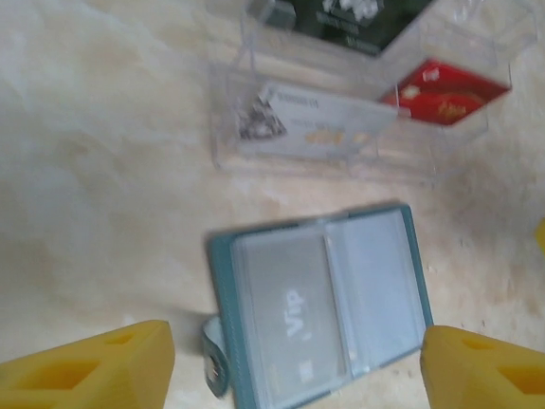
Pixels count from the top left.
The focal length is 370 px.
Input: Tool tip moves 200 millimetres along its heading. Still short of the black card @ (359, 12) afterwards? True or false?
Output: False.
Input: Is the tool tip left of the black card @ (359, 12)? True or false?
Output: True.
